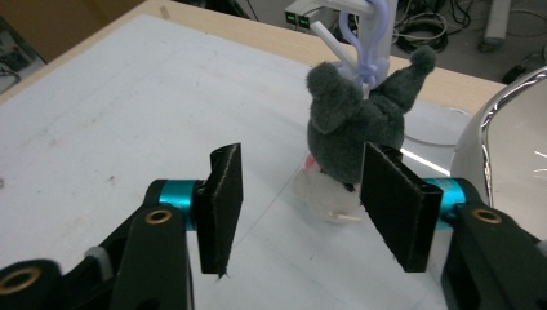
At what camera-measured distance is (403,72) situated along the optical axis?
174mm

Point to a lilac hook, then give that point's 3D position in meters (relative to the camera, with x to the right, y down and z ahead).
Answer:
(373, 41), at (0.058, -0.065, 0.162)

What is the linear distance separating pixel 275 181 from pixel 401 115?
0.416 feet

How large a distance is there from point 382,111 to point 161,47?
1.294 feet

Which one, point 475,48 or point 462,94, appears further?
point 475,48

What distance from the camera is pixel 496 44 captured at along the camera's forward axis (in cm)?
117.5

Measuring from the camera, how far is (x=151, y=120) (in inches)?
13.47

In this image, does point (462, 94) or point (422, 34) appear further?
point (422, 34)

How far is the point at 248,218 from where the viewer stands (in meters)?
0.242

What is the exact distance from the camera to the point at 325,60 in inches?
14.27

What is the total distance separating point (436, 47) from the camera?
49.81 inches

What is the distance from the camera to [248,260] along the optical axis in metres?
0.221

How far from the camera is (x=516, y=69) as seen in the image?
1.061 m

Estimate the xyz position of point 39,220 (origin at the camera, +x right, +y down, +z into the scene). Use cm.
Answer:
(-23.9, 6.7, 28.5)

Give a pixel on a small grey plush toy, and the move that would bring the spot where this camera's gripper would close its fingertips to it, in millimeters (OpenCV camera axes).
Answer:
[355, 129], offset (38, -21, 47)

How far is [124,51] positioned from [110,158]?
0.771 feet

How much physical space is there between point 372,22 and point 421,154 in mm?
128

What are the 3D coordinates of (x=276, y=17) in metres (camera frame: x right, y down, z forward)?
(0.021, -0.826, 1.685)

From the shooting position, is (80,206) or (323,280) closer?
(323,280)
